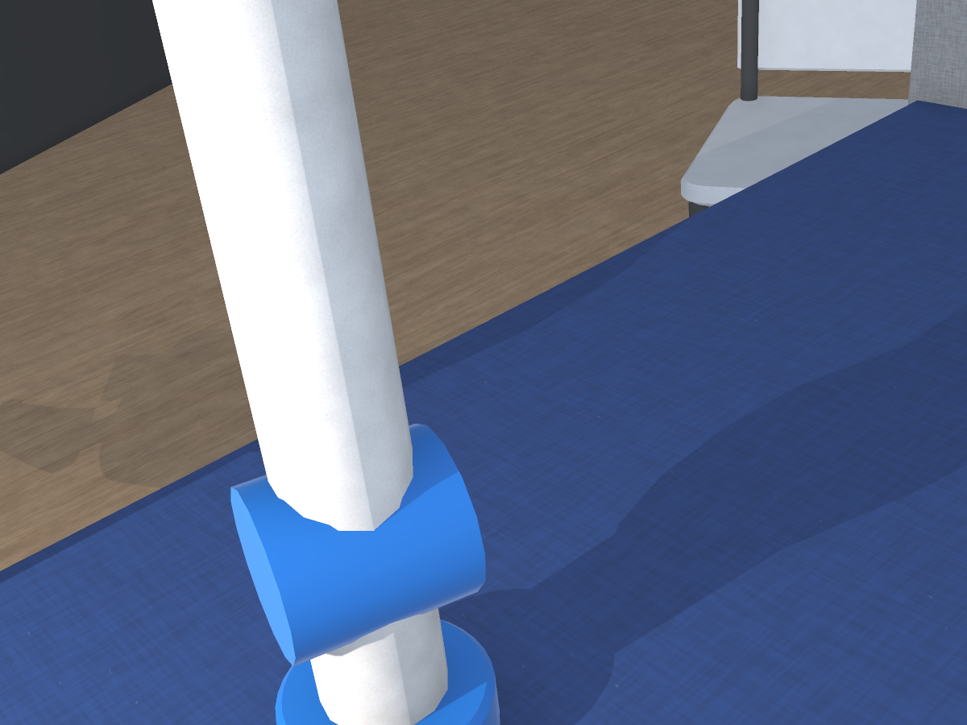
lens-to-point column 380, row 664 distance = 21.8 inches
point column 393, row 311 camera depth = 96.0 inches
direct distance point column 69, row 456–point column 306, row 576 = 66.9 inches
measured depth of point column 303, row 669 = 24.4 inches
